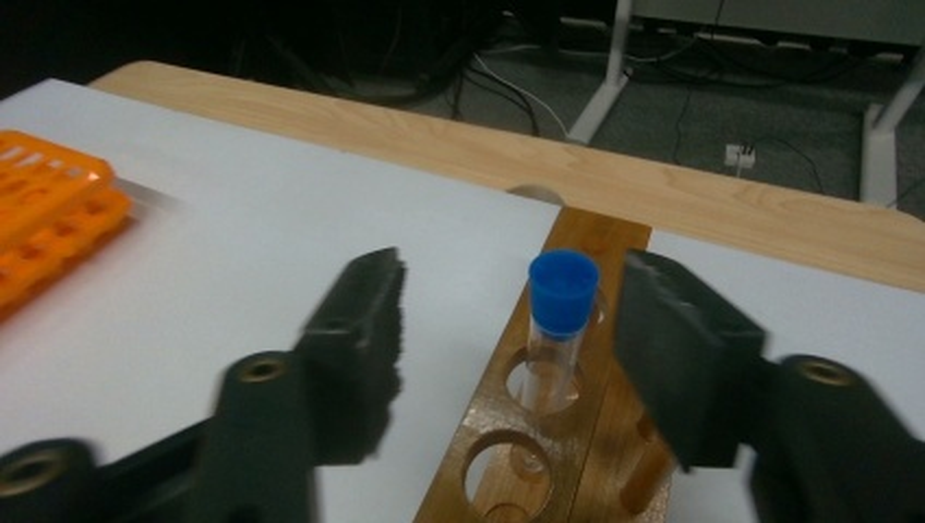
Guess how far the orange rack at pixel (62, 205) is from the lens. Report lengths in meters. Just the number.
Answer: 0.287
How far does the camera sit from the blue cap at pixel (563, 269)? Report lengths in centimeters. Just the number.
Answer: 11.3
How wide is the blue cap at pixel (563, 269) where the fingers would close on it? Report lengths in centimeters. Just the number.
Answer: 1.5
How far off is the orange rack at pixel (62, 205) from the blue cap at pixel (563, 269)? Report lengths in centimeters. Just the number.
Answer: 32.2
